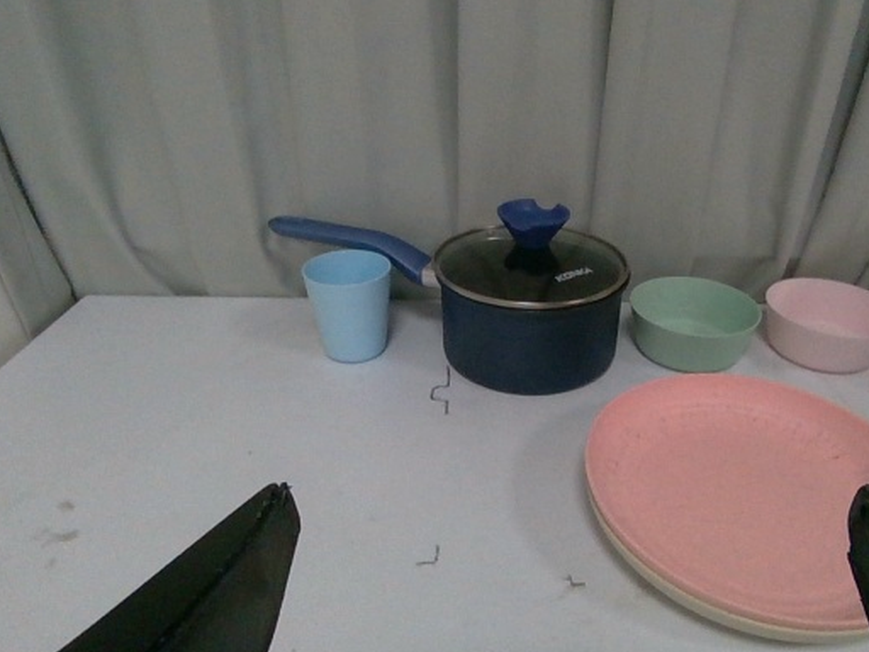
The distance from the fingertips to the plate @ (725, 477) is 0.407 meters.
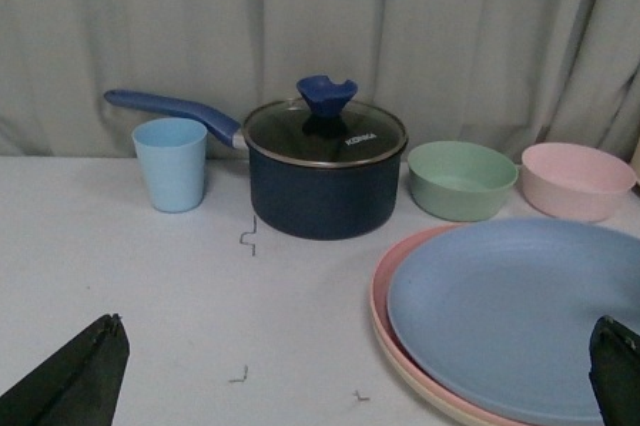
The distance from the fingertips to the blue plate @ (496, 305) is 0.412 meters.
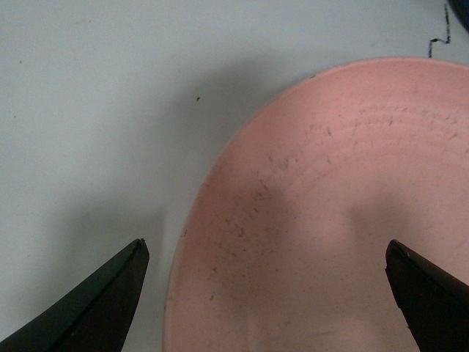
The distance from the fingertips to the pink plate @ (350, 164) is 0.071 meters.
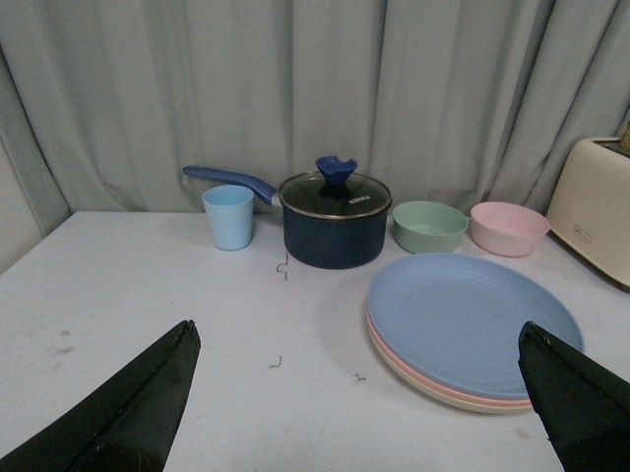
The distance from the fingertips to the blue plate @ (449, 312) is 0.413 meters.
